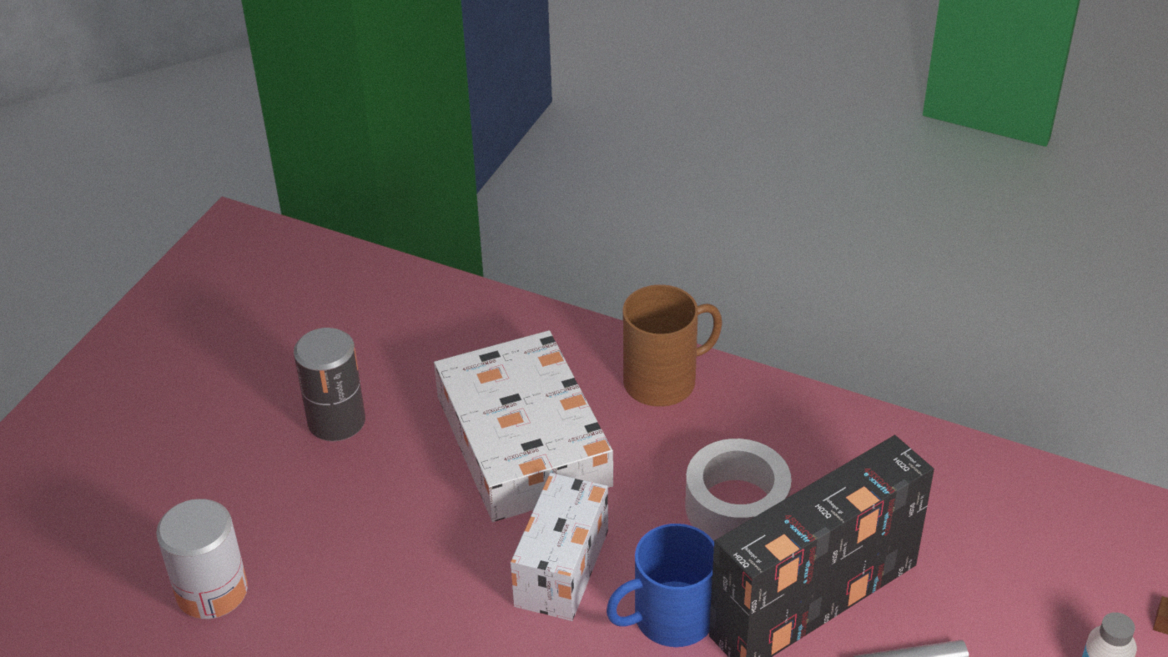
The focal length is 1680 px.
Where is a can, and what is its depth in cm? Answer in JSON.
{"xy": [202, 559], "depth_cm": 165.6}
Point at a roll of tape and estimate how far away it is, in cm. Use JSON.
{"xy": [732, 467], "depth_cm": 183.2}
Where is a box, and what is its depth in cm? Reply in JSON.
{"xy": [521, 422], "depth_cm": 183.5}
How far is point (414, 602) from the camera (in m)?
1.735
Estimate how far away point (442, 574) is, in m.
1.761
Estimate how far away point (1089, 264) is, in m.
3.369
